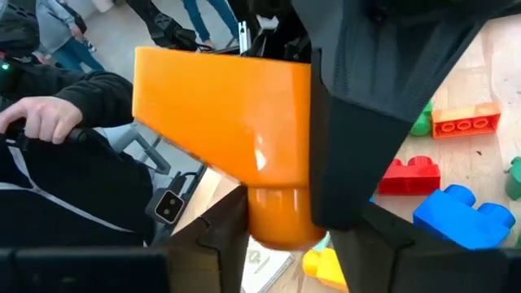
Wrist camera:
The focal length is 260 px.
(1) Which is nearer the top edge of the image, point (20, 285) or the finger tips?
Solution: the finger tips
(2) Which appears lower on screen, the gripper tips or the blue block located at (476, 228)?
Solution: the blue block located at (476, 228)
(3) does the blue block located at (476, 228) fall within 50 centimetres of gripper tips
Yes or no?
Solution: yes
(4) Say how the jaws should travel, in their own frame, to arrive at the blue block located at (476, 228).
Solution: 18.2 centimetres right, 9.4 centimetres down, 9.8 centimetres forward
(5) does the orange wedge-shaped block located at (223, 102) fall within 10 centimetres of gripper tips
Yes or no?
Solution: yes
